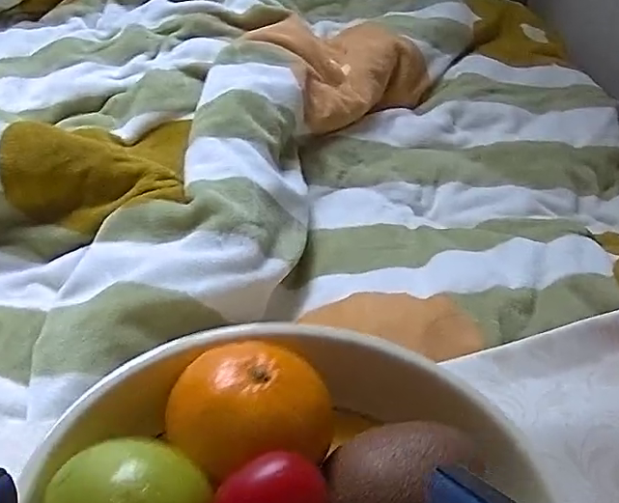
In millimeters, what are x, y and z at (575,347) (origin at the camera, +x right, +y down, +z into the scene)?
(138, 47, 352)

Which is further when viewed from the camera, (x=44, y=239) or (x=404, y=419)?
(x=44, y=239)

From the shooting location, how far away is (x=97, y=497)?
0.623 ft

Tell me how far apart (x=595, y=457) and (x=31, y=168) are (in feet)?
1.565

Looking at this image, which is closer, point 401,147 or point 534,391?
point 534,391

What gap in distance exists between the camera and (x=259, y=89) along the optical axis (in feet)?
2.226

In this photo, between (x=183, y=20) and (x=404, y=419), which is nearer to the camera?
(x=404, y=419)

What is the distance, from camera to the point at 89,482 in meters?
0.193

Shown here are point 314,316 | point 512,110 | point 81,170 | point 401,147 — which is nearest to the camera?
point 314,316

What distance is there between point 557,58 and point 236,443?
899 mm

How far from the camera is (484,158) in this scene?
0.763 m

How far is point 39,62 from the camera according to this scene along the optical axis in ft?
2.530

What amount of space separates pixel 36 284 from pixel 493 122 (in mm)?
535

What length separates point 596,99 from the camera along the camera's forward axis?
34.29 inches

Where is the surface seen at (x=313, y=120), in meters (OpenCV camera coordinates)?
(0.005, -0.133, 0.726)

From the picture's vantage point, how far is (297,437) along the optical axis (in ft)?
0.742

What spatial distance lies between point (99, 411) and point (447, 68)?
74.9cm

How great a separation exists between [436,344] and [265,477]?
317 mm

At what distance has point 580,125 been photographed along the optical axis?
0.820 meters

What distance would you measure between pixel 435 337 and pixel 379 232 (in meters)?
0.172

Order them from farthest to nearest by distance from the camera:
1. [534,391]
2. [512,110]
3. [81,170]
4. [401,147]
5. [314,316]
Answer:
[512,110], [401,147], [81,170], [314,316], [534,391]

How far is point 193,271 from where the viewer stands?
0.480 m

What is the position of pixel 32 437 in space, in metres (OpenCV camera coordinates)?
(-0.111, 0.074, 0.267)
